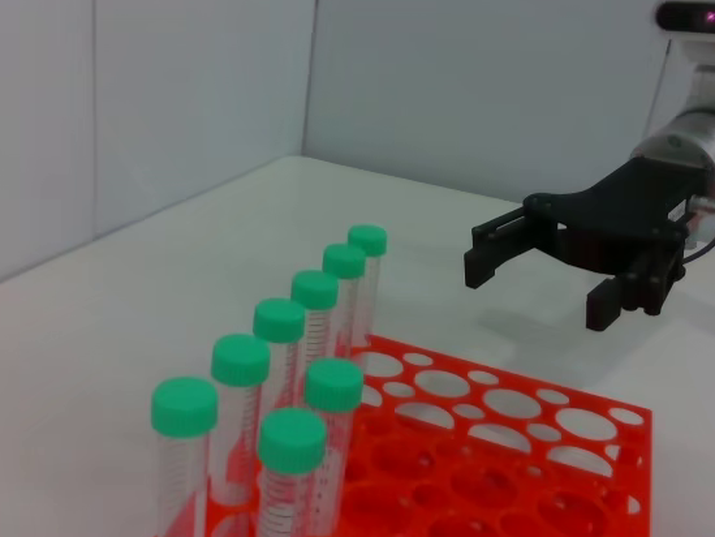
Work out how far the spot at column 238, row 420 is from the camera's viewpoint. 11.5in
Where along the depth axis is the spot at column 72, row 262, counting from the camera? 24.2in
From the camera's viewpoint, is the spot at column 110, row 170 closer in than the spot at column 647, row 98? yes
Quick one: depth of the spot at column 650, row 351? 23.8in
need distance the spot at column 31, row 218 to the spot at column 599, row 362 16.8in
